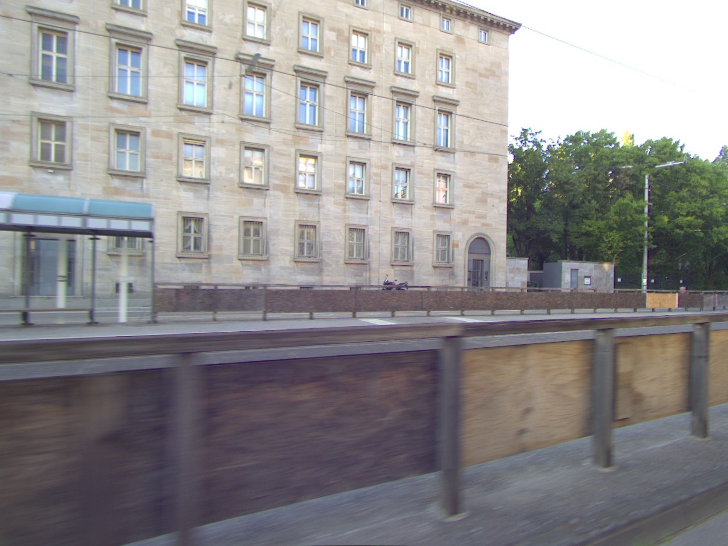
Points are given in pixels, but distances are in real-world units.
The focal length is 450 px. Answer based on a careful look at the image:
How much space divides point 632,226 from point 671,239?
6.76 metres

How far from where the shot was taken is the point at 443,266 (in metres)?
32.3

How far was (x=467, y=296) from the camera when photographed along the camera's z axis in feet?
53.8

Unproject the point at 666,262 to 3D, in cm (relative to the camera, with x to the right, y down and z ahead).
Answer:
(2883, -99, 4293)

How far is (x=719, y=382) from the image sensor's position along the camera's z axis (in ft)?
14.5

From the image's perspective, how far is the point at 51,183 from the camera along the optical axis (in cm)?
2235

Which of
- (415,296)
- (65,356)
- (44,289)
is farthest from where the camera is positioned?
(44,289)

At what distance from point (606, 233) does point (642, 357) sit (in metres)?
39.4

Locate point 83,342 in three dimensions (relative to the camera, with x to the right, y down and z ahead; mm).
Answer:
(-5388, 1289, 8566)

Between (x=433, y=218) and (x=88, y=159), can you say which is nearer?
(x=88, y=159)

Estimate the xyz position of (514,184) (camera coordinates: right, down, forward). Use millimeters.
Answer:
(16024, -9054, 47811)

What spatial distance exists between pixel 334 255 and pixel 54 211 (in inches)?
771

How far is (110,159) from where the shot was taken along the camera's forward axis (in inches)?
923

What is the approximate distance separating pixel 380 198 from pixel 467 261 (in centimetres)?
842

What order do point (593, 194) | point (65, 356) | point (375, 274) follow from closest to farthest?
point (65, 356), point (375, 274), point (593, 194)

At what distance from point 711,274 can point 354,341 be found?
186 feet

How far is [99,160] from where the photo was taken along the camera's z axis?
23.2 meters

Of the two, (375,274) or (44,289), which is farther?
(375,274)

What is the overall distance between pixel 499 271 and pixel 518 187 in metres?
17.5

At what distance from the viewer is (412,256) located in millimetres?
31178

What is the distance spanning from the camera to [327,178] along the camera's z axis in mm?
28583

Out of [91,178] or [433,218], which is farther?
[433,218]

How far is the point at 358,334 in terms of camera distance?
36.1ft
